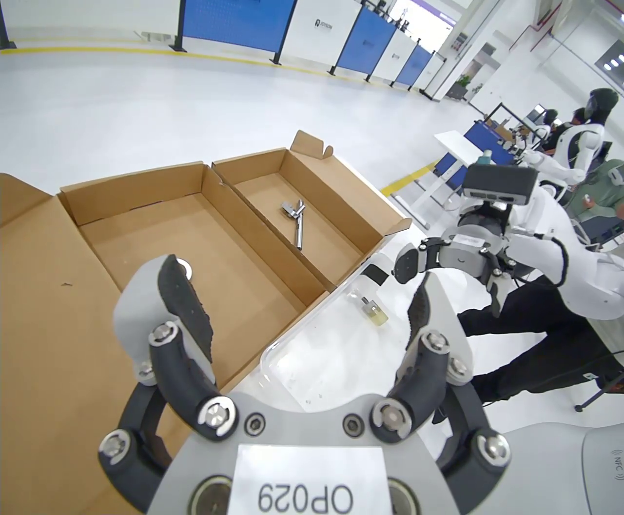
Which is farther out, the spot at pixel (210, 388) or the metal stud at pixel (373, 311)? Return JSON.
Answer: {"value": "metal stud at pixel (373, 311)"}
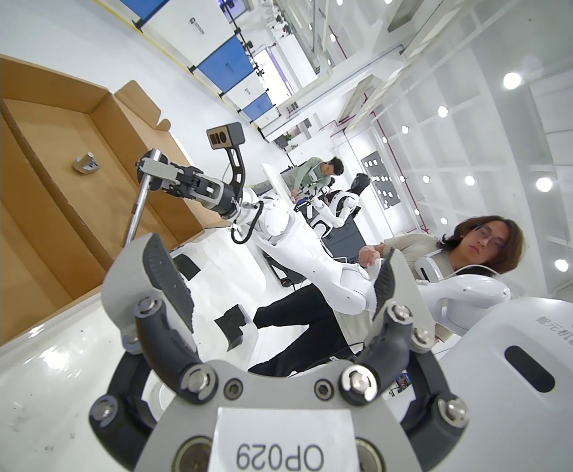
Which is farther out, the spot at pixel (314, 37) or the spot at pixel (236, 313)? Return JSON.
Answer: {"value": "spot at pixel (314, 37)"}
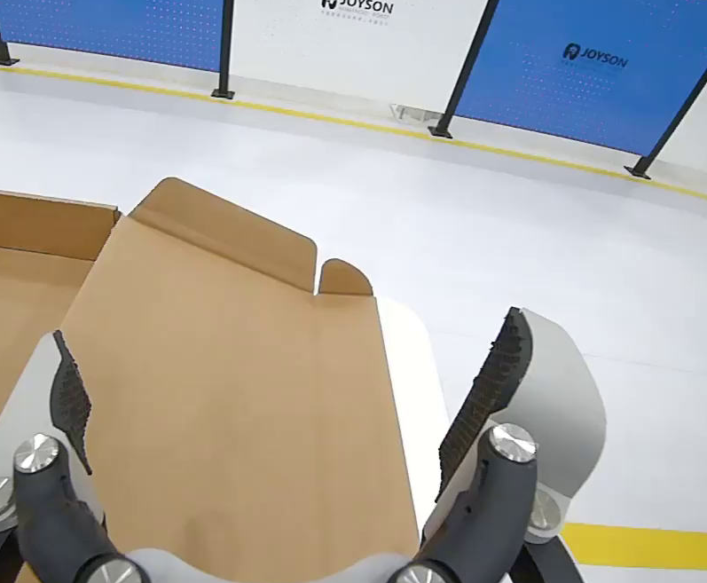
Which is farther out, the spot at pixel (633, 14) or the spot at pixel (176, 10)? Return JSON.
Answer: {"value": "spot at pixel (633, 14)"}
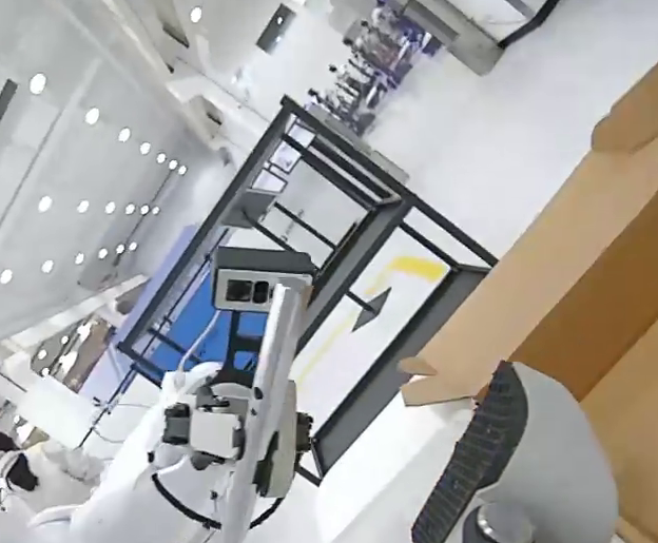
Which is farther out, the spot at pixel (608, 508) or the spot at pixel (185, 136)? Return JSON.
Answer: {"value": "spot at pixel (185, 136)"}
